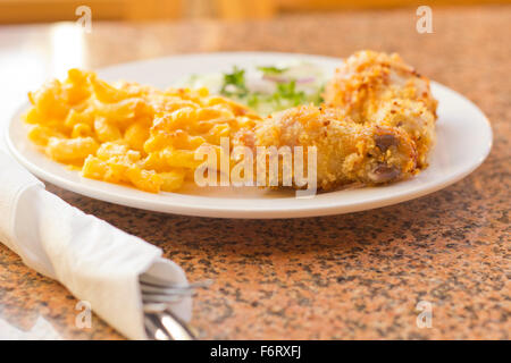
Question: Could you tell me whether the fried chicken piece at pixel (338, 144) would fit into a gap 20 millimeters wide?
Answer: no

Question: What is the length of the macaroni and cheese at pixel (131, 128) at its widest or tallest, whichever is longer? A rough figure will do. Reply in plain English.
Answer: Based on the photo, the length of the macaroni and cheese at pixel (131, 128) is estimated at 128 millimeters.

Question: Give the depth of the macaroni and cheese at pixel (131, 128) relative to the camera. A rough figure will do. Reply in plain English.
Answer: In this image, the depth of the macaroni and cheese at pixel (131, 128) is roughly 540 millimeters.

